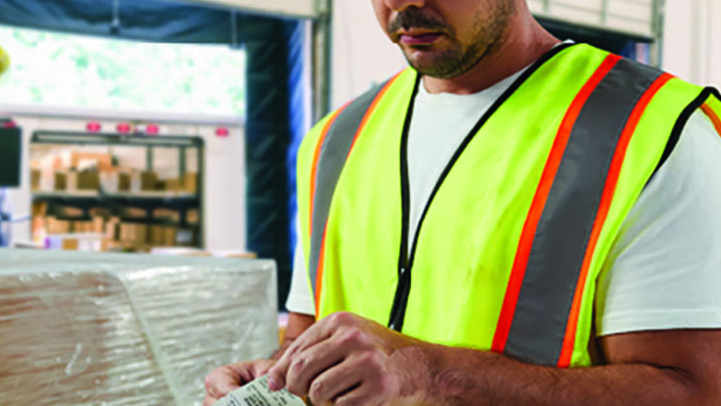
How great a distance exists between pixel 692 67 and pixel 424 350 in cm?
948

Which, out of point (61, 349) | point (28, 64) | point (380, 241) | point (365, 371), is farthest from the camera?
point (28, 64)

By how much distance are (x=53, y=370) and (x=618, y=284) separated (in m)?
1.25

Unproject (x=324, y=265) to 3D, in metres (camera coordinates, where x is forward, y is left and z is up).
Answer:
(1.10, 0.05, -0.09)

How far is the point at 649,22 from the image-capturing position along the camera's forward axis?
9.13 m

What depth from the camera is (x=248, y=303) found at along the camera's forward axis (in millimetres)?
2032

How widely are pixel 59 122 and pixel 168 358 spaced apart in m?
4.88

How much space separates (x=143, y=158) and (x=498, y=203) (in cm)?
609

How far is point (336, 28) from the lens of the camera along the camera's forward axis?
21.3ft

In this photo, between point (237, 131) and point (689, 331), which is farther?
point (237, 131)

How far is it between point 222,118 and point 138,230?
1.20 m

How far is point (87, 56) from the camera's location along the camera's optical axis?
6371mm

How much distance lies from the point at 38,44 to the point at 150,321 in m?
5.05

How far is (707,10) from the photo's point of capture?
9.52m

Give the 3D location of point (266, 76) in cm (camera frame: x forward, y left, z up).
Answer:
(658, 78, 104)

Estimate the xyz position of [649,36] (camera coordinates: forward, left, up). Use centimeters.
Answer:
(916, -313, 181)

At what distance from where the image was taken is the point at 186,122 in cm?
672

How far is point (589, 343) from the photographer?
2.93ft

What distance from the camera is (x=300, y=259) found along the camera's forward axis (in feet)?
3.94

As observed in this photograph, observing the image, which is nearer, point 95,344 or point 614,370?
point 614,370

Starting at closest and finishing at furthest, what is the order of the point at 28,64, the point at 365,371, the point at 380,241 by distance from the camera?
the point at 365,371
the point at 380,241
the point at 28,64

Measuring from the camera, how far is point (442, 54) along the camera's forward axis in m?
1.00

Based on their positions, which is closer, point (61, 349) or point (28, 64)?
point (61, 349)
